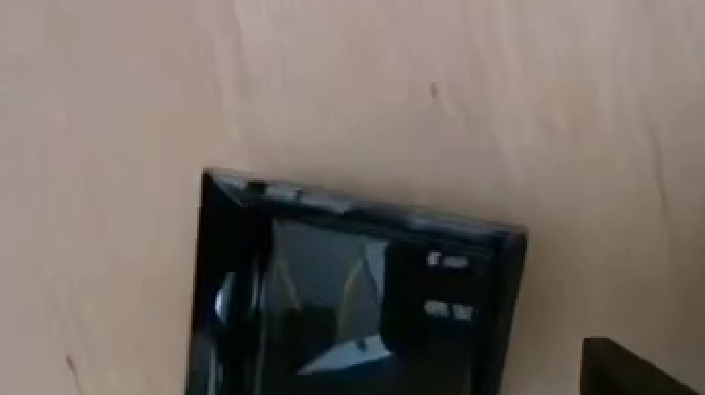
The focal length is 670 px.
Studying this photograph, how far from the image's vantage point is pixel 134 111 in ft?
0.499

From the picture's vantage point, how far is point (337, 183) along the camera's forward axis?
13.6 centimetres

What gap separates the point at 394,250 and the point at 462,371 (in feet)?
0.126

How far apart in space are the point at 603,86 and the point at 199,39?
0.269ft

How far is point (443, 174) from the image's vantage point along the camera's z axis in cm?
12.7

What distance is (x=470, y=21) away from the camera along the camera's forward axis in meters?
0.124

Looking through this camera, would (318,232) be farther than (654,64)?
Yes

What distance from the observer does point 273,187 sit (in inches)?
5.33

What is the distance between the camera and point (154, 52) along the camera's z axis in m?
0.149

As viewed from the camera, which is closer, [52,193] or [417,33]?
[417,33]

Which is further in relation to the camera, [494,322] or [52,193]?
[52,193]

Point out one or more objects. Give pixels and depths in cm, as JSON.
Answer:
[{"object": "small square plate", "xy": [345, 340], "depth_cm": 13.3}]

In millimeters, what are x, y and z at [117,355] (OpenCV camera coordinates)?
(-53, 36, 158)

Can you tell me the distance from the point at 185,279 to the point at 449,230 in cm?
6.2

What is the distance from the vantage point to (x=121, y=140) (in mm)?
154

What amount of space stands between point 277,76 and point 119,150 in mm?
41

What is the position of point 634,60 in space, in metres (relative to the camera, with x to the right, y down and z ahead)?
(0.050, -0.024, 0.113)

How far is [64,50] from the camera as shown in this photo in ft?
0.517
